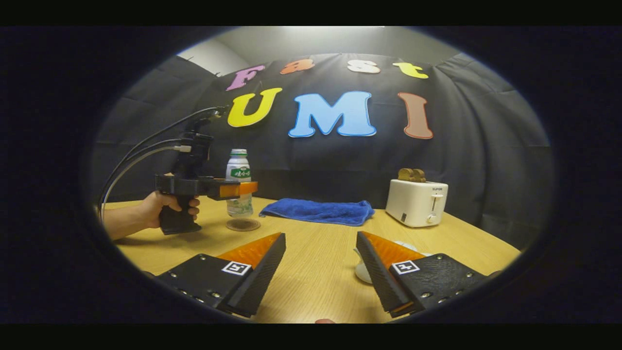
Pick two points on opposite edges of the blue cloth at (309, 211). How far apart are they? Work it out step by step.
True size ≈ 34.0 cm
Edges: (262, 210), (373, 213)
Apparent size = √((373 - 262)² + (213 - 210)²) = 111 px
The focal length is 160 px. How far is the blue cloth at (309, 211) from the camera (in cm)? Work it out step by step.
Distance from the camera = focal length × true size / apparent size = 160 × 34.0 / 111 = 49.0 cm
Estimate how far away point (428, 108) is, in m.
0.461
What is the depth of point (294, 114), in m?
0.606
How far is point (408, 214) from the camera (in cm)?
36.5
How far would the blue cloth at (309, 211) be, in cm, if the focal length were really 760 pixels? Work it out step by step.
Distance from the camera = focal length × true size / apparent size = 760 × 34.0 / 111 = 232.8 cm
